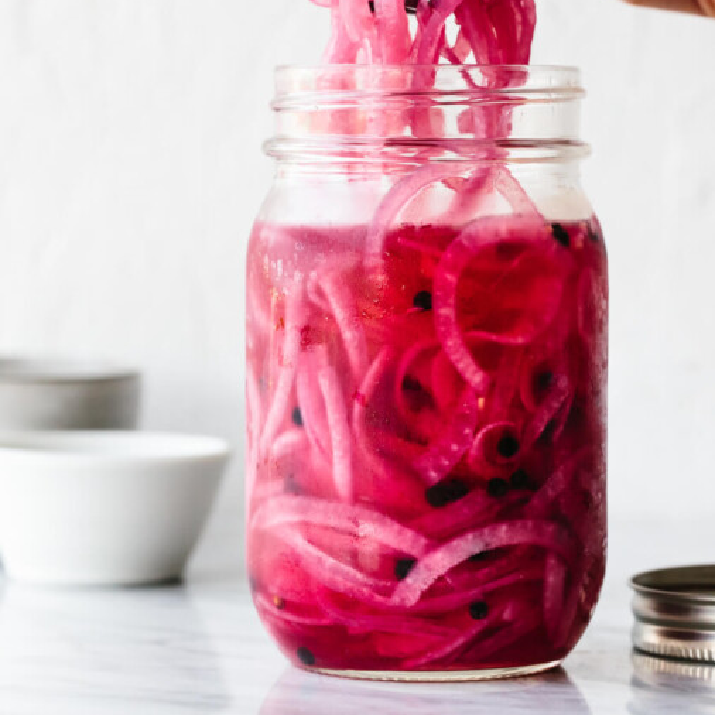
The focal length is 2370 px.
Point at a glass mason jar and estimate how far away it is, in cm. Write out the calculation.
Position in the image: (426, 375)
Endpoints: (426, 69), (426, 676)
Size in pixels = 676 − 69 = 607 px
Real size ≈ 13.0 cm
Distance from the camera = focal length × real size ÷ size in pixels = 2370 × 13.0 ÷ 607 = 50.8 cm
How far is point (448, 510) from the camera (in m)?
0.500
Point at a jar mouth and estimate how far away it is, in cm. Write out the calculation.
Position in the image: (428, 109)
Endpoints: (273, 109), (578, 109)
Size in pixels = 578 − 273 = 305 px
Real size ≈ 6.6 cm
Distance from the camera = focal length × real size ÷ size in pixels = 2370 × 6.6 ÷ 305 = 51.3 cm
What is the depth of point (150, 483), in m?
0.656
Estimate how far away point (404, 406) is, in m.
0.501
